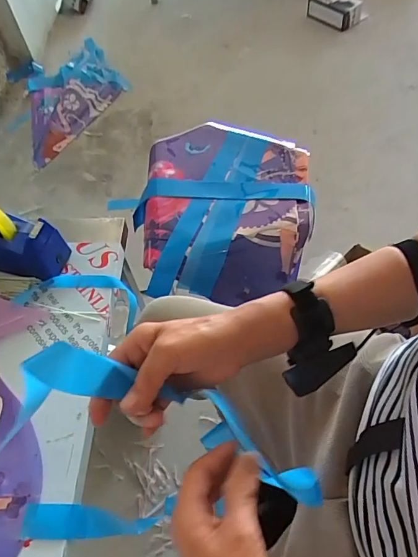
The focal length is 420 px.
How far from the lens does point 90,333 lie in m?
0.641

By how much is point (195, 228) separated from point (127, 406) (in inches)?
18.79

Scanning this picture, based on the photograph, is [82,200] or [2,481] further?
[82,200]

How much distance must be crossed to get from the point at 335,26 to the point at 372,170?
834 mm

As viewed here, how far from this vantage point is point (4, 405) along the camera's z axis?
23.04 inches

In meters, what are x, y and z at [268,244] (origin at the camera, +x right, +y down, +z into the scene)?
(0.104, -0.059, 0.742)

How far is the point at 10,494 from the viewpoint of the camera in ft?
1.679

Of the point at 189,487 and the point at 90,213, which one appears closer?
the point at 189,487

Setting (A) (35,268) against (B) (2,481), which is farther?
(A) (35,268)

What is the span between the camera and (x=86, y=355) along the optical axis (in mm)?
344

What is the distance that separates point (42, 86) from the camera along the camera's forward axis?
1.810m

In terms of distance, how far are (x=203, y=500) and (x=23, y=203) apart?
137.8 cm

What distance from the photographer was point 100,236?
2.495 feet

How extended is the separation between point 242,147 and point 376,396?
23.63 inches

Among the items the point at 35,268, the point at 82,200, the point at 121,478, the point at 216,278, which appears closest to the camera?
the point at 35,268

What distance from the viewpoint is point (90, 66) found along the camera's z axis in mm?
1892

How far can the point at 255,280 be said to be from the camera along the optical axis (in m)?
0.785

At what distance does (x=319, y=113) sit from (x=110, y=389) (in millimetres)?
1554

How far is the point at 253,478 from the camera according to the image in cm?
31.0

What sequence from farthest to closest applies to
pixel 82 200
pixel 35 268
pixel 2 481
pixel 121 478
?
1. pixel 82 200
2. pixel 121 478
3. pixel 35 268
4. pixel 2 481

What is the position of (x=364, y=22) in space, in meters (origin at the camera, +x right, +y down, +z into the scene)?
(0.639, -1.047, 1.835)

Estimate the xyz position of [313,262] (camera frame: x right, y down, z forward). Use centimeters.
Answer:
(28.7, -4.1, 116.8)

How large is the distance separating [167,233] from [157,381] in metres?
0.468
